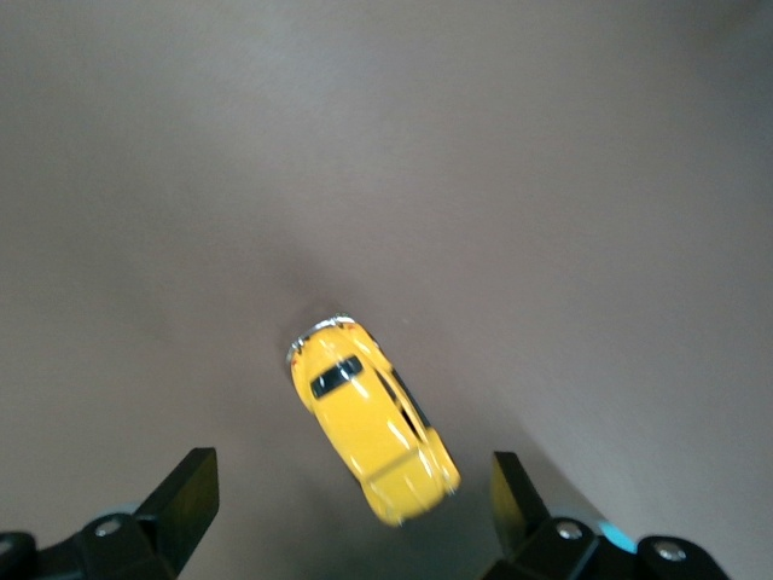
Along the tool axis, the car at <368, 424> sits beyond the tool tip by 0.053 m.
